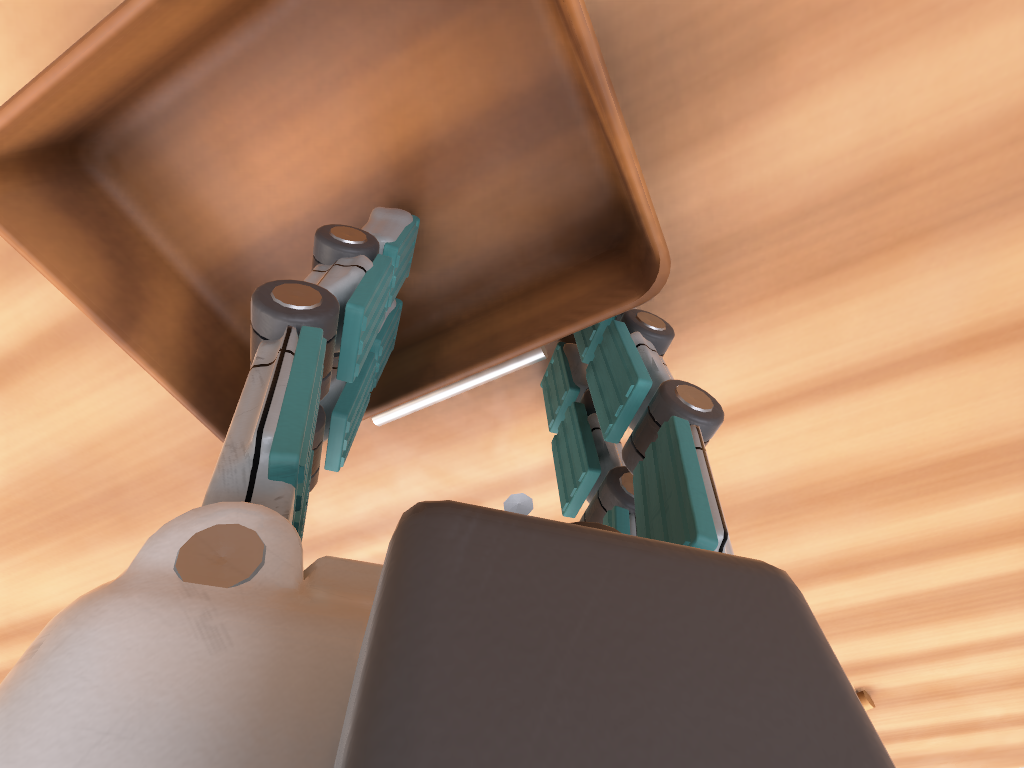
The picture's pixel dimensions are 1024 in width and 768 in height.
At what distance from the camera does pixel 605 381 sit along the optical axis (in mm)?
123

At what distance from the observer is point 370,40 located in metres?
0.124

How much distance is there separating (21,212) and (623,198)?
15.3 centimetres

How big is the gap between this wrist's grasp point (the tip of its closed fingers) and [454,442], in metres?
0.069

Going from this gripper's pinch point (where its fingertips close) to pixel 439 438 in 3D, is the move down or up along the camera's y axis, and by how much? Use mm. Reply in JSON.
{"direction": "down", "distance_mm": 36}

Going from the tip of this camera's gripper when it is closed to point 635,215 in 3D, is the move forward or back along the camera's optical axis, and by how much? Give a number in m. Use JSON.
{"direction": "back", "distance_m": 0.019}

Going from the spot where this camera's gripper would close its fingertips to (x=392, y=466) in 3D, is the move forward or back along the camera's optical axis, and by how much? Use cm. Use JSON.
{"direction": "forward", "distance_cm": 6.5}

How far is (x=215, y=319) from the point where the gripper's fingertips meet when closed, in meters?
0.091

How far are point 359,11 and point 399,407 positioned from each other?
0.104 metres

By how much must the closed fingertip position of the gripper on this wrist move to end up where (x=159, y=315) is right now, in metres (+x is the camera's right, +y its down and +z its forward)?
(-0.095, -0.006, -0.003)

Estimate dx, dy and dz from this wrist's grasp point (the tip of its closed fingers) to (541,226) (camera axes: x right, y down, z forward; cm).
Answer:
(1.7, -3.3, -0.1)

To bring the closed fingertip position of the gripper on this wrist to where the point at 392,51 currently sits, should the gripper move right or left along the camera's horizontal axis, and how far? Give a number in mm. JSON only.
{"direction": "left", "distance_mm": 22}

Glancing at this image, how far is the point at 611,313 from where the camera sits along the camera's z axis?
12.3cm

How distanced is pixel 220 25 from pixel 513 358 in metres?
0.108

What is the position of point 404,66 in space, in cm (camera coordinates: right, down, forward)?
(-2.7, -8.1, 12.7)

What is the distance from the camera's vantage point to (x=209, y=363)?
0.156m

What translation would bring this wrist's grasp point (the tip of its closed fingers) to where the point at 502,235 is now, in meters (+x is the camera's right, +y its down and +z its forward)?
(0.005, -0.031, 0.001)

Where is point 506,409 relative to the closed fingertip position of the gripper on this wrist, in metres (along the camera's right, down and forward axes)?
(0.006, 0.024, 0.045)

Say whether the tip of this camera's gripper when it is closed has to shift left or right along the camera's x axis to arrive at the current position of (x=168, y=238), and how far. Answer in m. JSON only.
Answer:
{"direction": "left", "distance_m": 0.098}

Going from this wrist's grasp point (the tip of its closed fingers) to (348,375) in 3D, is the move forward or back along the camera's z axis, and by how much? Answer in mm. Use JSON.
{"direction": "back", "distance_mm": 44}
